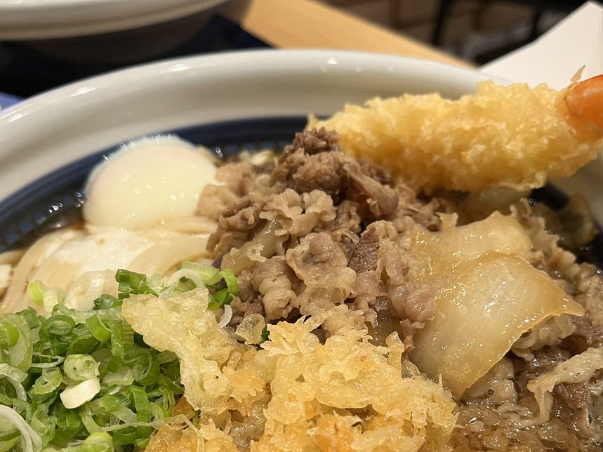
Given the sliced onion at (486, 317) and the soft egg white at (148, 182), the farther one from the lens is the soft egg white.
